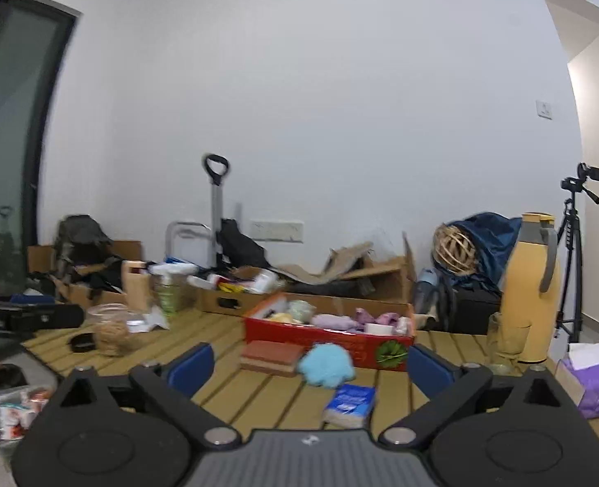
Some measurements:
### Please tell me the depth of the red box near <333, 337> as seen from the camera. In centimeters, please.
The depth is 52.4 cm.

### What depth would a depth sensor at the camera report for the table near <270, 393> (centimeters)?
Looks like 43.0 cm.

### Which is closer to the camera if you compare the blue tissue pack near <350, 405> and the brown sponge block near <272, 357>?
Should be the blue tissue pack.

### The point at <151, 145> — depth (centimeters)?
159.7 cm from the camera.

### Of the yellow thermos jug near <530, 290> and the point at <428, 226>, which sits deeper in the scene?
The point at <428, 226>, it's more distant.

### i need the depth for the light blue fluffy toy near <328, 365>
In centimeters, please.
About 47.4 cm.

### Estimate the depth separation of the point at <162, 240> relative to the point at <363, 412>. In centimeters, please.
It's 127.1 cm deeper.

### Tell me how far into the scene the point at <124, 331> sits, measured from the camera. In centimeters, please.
53.0 cm or so.

